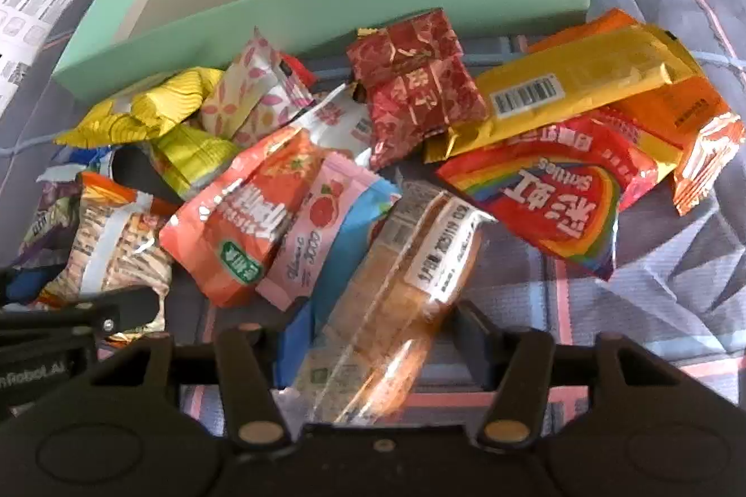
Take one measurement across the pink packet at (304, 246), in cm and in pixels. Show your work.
Real size ≈ 7.2 cm
Edges: (269, 301), (357, 165)
Size in pixels = √((357 - 269)² + (301 - 165)²) = 162 px
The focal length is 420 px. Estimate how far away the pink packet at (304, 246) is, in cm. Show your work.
Depth = focal length · real size / size in pixels = 420 · 7.2 / 162 = 18.7 cm
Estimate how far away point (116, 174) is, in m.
0.25
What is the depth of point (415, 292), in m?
0.13
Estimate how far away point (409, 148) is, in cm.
17.7
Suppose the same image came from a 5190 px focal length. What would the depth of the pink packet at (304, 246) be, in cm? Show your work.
Depth = focal length · real size / size in pixels = 5190 · 7.2 / 162 = 230.7 cm
